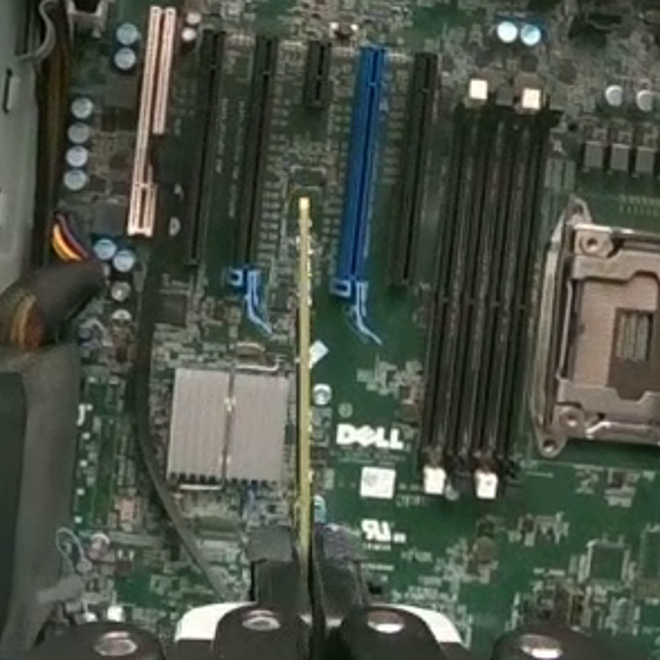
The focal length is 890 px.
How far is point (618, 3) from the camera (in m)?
0.35
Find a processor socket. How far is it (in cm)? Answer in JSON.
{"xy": [634, 301], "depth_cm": 34.6}
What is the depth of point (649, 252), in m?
0.34
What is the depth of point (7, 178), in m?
0.29
